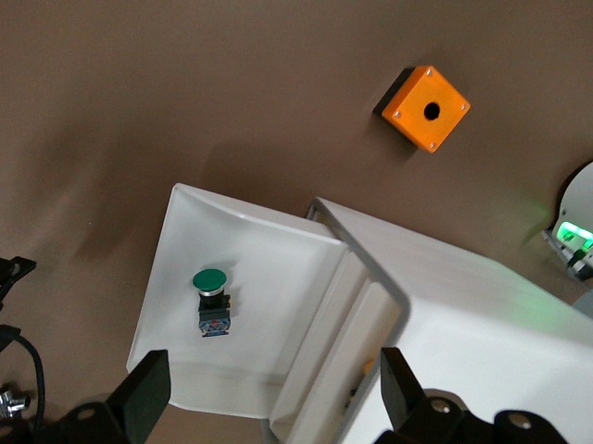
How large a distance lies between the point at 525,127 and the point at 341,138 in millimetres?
294

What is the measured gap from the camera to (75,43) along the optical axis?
1.291 ft

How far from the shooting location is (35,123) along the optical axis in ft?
1.366

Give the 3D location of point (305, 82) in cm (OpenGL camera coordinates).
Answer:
(0.9, 18.0, -45.7)

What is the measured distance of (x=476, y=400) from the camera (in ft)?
1.000

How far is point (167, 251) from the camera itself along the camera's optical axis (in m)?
0.411

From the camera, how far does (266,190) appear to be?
50.4 cm

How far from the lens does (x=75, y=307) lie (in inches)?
20.37

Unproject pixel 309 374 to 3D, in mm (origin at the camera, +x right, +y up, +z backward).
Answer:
(13, -184, -435)

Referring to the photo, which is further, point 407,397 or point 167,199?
point 167,199

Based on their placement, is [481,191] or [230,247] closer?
[230,247]

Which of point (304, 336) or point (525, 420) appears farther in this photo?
point (304, 336)

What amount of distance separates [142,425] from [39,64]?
0.435 meters

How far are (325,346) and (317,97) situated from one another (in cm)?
31.2

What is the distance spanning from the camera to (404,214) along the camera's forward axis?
1.849ft

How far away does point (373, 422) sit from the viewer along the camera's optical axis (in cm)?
28.6

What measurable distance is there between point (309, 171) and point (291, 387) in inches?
11.33

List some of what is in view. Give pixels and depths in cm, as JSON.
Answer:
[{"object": "button", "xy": [210, 299], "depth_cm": 42.2}, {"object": "drawer", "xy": [171, 268], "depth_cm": 42.3}]
